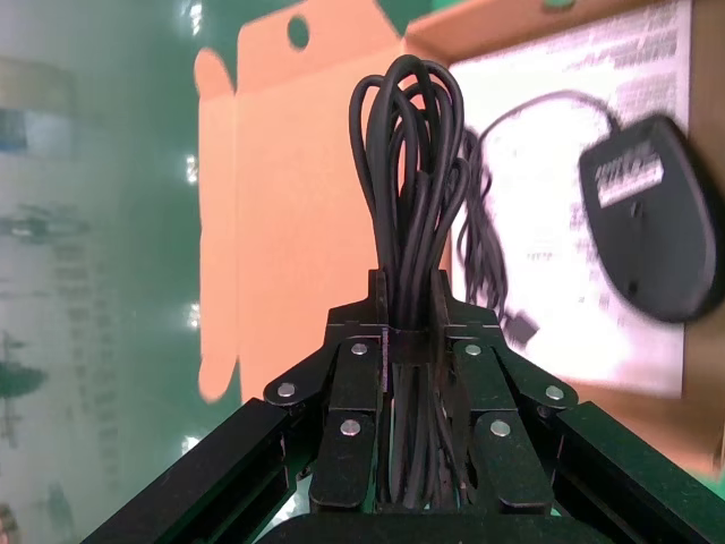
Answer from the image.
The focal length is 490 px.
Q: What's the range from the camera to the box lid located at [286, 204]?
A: 16.0 in
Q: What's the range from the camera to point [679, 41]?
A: 9.1 in
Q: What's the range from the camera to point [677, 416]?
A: 9.5 in
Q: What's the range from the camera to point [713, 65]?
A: 8.8 in
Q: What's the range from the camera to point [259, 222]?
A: 17.1 in
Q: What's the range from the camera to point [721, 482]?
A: 9.1 in
